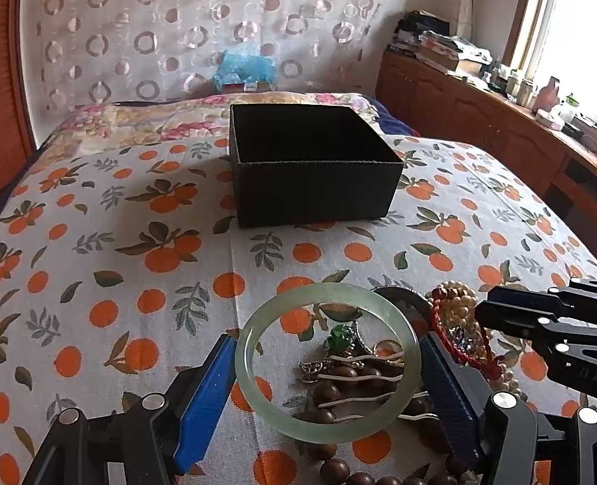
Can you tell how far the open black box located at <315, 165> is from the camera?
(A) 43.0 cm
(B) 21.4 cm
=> (B)
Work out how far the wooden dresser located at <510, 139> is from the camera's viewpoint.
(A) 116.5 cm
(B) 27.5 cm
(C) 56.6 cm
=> (A)
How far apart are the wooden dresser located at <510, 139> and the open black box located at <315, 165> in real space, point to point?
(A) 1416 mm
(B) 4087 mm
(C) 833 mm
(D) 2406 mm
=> (A)
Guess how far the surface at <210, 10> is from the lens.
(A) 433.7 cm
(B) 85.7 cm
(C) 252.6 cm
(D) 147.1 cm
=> (D)
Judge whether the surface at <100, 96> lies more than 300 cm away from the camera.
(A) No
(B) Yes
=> (A)
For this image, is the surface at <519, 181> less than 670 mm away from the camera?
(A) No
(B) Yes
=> (B)
